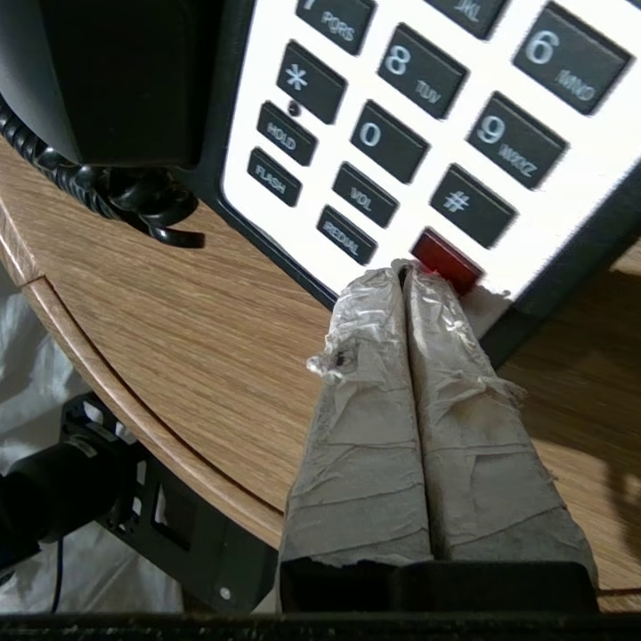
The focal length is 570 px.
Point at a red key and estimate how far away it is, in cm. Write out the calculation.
Location: (446, 260)
Opposite edges: (418, 239), (475, 286)
Size in pixels = sqrt((475 - 418)^2 + (286 - 239)^2) = 74 px
True size: about 1.4 cm
Depth = focal length * true size / size in pixels = 570 * 1.4 / 74 = 10.8 cm
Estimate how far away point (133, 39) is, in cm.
11.0
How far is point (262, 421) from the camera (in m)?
0.226
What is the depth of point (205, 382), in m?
0.237
